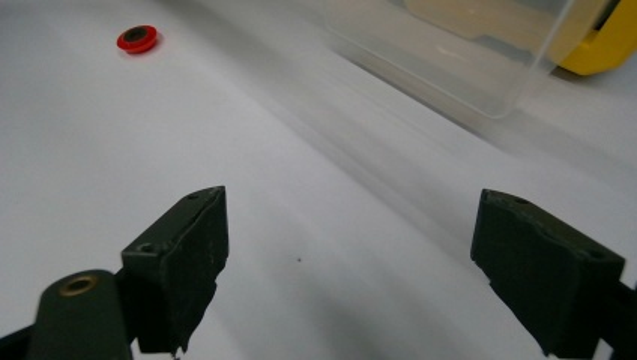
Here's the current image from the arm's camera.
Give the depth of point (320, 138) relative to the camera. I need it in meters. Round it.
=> ~0.18 meters.
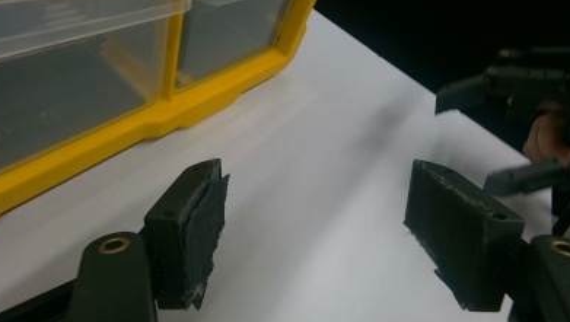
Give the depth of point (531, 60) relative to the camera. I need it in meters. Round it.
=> ~0.24 meters.
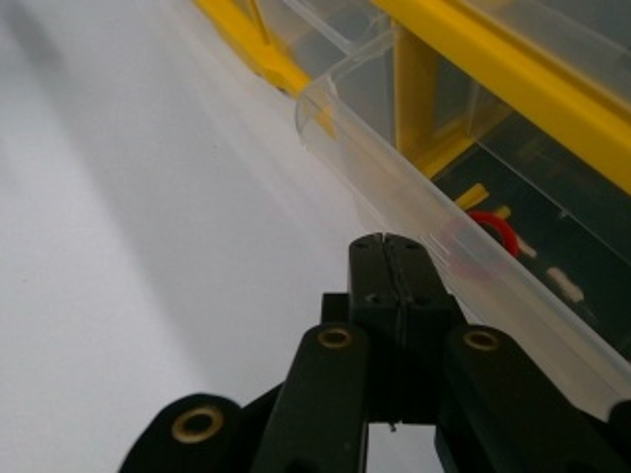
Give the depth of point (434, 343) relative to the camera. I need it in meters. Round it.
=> ~0.08 meters.
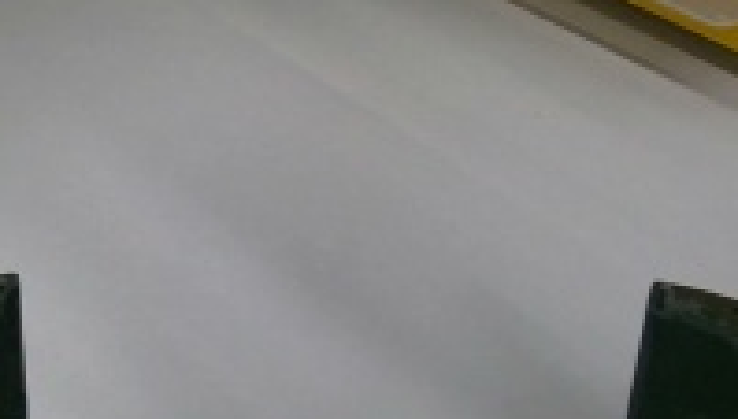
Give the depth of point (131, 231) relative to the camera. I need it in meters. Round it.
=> ~0.18 meters.
